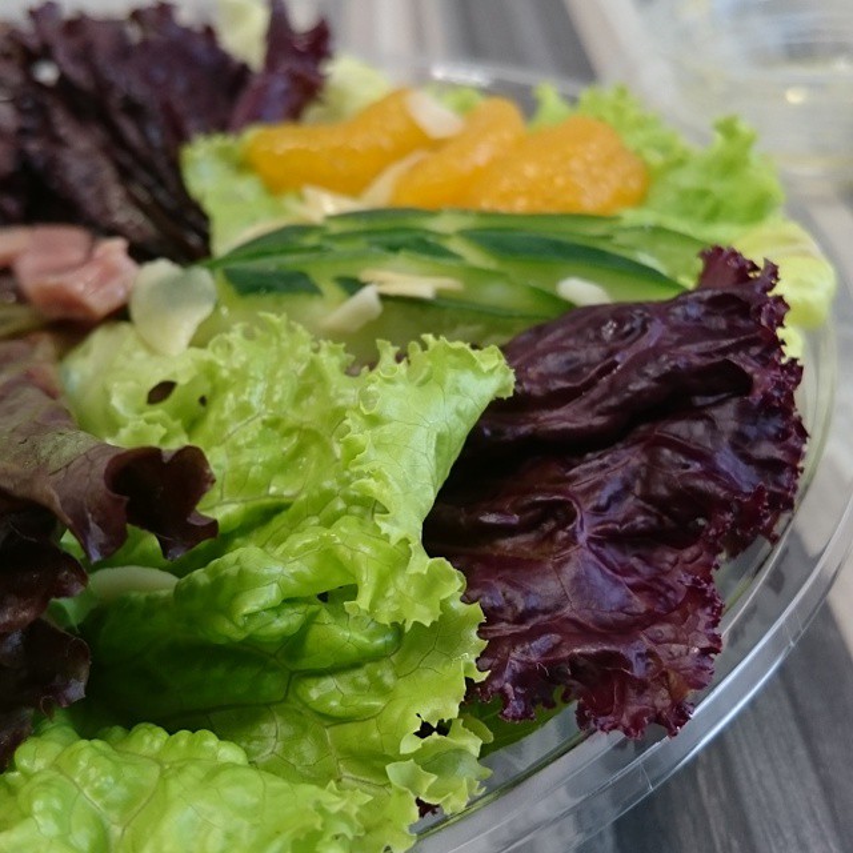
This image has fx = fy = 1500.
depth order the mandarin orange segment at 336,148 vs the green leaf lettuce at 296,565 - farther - The mandarin orange segment.
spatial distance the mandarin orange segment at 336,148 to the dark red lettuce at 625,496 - 5.5 inches.
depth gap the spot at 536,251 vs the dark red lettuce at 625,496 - 1.9 inches.
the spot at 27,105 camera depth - 13.3 inches.
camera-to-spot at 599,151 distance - 12.8 inches.
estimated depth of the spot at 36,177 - 13.2 inches.
